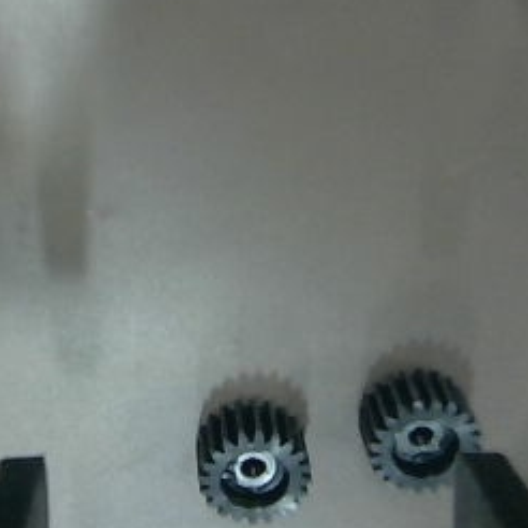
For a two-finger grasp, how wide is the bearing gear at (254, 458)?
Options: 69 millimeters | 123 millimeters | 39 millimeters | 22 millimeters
22 millimeters
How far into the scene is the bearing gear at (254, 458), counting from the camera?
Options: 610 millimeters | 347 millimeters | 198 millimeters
198 millimeters
